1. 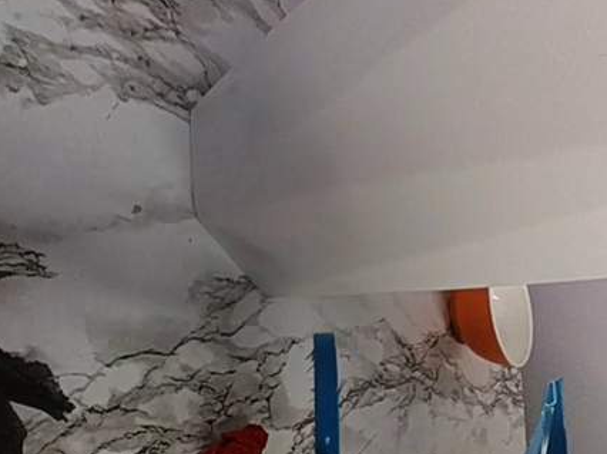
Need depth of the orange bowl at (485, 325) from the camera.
0.384m

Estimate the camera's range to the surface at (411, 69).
0.150m

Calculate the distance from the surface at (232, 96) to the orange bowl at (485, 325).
0.285m

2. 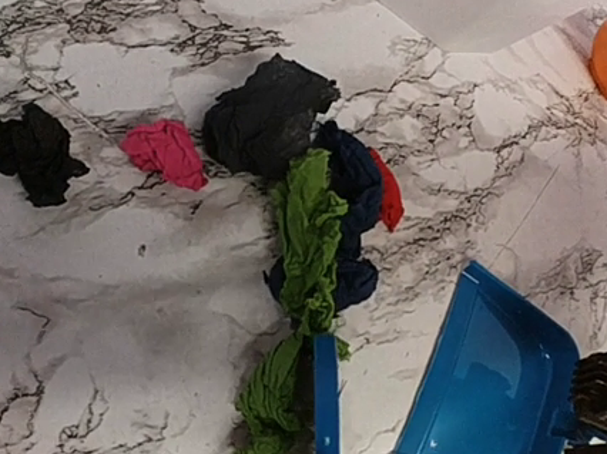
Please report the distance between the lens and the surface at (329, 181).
0.237m

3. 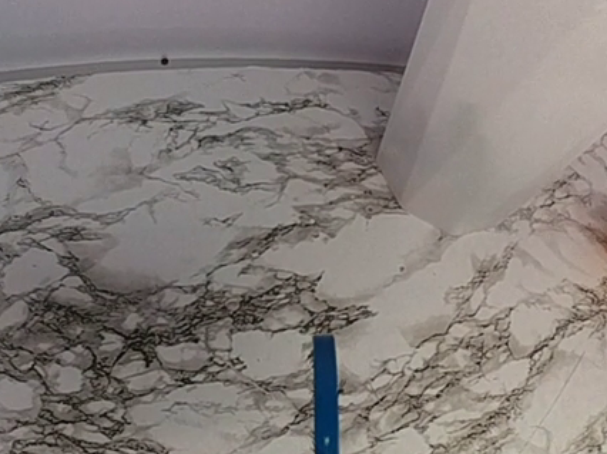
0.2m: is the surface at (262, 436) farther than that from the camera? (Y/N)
Y

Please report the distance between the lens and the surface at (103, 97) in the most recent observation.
0.472m

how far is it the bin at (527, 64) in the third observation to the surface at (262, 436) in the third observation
0.314m

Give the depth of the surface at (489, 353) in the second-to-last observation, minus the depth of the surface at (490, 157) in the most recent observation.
-0.091m

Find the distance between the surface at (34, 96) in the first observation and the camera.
0.199m

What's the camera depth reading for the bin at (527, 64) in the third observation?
0.270m

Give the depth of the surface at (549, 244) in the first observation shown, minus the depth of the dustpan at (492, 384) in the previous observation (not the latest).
-0.112m

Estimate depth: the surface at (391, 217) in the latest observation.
0.470m

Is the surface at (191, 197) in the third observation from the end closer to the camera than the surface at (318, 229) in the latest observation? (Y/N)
Y

